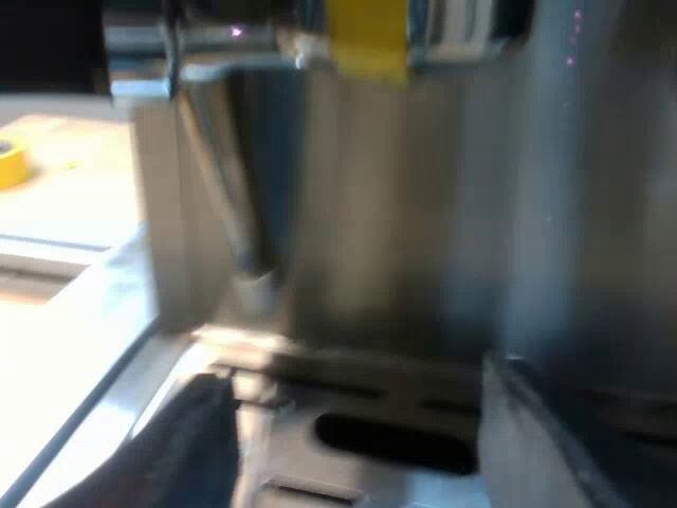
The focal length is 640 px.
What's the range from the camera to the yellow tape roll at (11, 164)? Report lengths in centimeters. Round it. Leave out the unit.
50
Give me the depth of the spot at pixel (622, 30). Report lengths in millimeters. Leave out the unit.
184
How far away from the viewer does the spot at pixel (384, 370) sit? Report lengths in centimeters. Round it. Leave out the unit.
24
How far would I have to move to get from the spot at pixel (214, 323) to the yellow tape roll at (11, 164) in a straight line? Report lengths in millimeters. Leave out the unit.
329
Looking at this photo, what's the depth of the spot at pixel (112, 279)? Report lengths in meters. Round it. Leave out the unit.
0.30
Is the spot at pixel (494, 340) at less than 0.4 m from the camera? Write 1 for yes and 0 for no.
1
